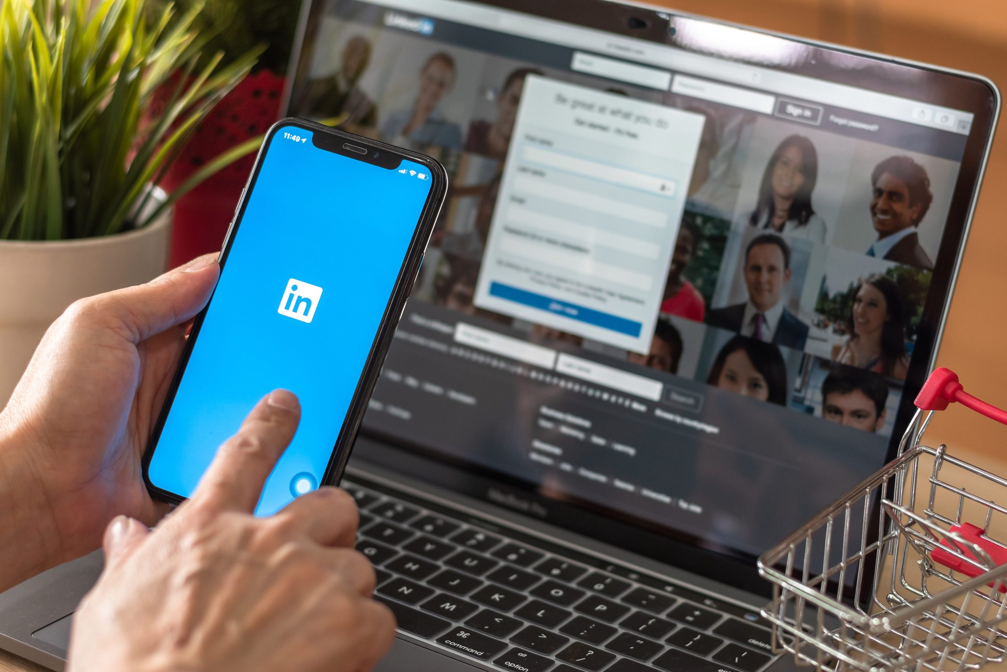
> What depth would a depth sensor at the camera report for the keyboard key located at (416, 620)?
482 millimetres
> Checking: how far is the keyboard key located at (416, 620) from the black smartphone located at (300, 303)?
124 millimetres
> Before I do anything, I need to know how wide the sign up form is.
77 millimetres
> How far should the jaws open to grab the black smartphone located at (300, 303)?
68 millimetres
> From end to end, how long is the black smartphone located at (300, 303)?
151 millimetres
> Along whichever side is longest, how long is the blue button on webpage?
66 millimetres
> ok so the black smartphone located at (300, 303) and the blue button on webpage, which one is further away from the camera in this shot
the blue button on webpage
